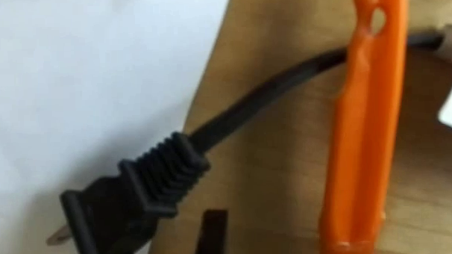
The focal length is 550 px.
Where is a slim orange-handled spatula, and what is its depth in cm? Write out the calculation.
Location: (363, 147)
Endpoints: (331, 138), (394, 147)
Size in pixels = √((394 - 331)² + (147 - 138)²) = 64 px
Actual size ≈ 1.7 cm
Depth = focal length × actual size / size in pixels = 550 × 1.7 / 64 = 14.6 cm
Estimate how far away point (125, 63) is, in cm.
14.5
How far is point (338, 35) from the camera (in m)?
0.156
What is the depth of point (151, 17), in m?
0.140
